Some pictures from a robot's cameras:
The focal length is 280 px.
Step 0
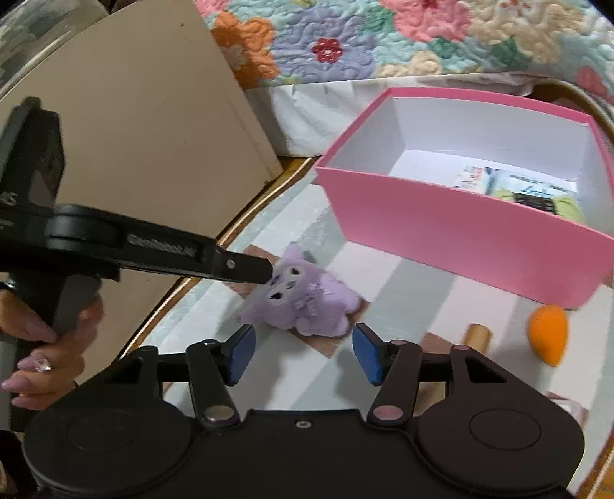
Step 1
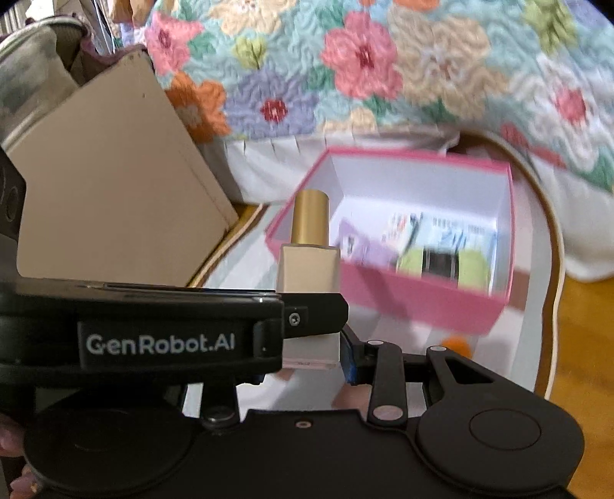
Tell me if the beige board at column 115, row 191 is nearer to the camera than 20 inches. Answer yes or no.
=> yes
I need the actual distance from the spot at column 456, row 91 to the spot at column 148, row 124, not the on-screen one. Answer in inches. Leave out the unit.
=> 17.0
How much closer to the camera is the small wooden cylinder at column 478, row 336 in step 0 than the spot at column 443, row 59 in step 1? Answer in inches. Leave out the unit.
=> 1.7
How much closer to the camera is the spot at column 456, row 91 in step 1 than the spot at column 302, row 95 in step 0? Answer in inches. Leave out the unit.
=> 5.7
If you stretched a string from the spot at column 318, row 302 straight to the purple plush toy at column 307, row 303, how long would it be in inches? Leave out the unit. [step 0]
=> 0.4
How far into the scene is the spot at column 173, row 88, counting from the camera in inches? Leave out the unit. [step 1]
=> 15.9
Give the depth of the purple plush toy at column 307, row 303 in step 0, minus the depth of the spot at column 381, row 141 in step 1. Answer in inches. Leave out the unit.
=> -6.5
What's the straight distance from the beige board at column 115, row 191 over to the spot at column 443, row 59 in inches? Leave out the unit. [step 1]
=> 18.3
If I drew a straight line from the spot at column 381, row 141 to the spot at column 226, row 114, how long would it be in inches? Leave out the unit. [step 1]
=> 10.8
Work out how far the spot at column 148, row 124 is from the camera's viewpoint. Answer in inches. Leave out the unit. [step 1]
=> 13.7
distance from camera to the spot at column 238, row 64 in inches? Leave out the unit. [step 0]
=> 15.3
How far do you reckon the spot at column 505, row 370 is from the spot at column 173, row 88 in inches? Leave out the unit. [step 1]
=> 26.2
